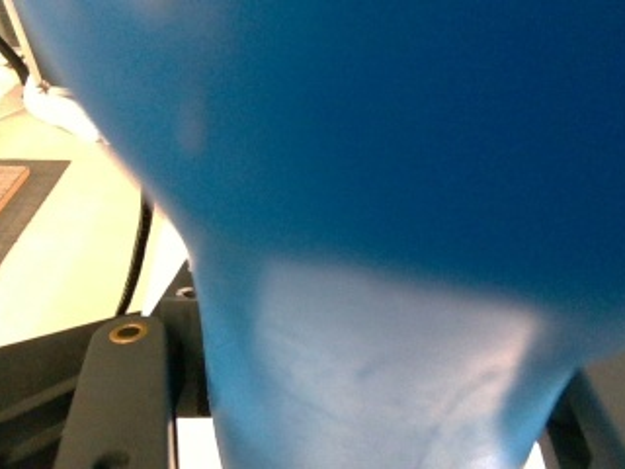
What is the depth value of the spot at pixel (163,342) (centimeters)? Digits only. 7.4
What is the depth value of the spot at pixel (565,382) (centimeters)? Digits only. 6.5
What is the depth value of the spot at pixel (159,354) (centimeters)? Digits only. 7.1
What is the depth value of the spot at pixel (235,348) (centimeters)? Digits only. 6.6
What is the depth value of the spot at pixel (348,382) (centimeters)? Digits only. 6.2
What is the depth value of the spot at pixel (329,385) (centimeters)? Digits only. 6.3
